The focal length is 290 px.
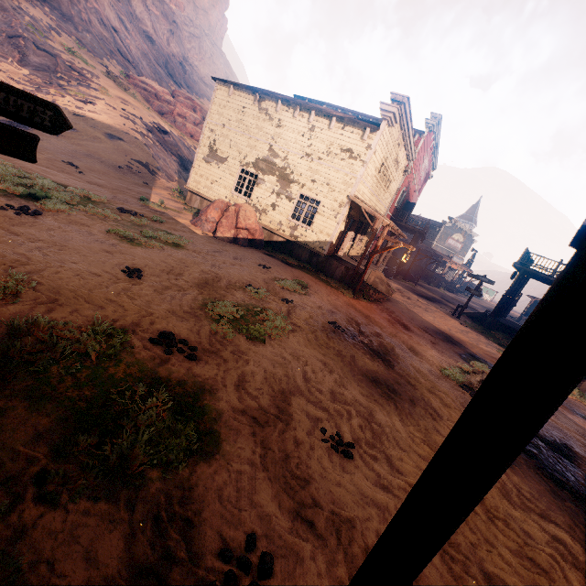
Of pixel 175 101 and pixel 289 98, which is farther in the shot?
pixel 175 101

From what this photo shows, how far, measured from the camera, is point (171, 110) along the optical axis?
3684cm

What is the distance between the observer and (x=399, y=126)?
15383mm

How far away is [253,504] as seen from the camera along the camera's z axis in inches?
117

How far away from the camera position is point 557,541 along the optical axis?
4.22 m

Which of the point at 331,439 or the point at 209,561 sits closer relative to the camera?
the point at 209,561

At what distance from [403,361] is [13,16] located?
4129 centimetres

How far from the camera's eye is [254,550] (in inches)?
102

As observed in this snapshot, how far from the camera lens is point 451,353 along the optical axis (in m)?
11.4

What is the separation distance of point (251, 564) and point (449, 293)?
39.6 m

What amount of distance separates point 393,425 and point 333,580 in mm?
2992

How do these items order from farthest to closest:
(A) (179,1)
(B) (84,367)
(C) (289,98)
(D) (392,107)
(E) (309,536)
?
(A) (179,1) > (C) (289,98) > (D) (392,107) > (B) (84,367) > (E) (309,536)

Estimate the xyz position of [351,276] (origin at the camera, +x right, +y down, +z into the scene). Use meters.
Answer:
(2.90, -0.84, 14.61)

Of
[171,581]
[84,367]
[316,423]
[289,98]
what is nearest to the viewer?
[171,581]

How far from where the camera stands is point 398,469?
169 inches

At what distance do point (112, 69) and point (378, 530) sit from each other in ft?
155

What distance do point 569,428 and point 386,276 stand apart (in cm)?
1787

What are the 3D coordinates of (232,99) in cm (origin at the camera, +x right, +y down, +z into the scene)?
(-339, -1077, 1630)

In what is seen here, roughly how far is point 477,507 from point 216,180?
1780cm

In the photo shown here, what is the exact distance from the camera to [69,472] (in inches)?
100

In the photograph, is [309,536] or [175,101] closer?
[309,536]

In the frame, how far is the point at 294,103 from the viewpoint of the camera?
14.6 m

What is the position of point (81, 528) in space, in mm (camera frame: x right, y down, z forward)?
(-1624, 1814, 2254)
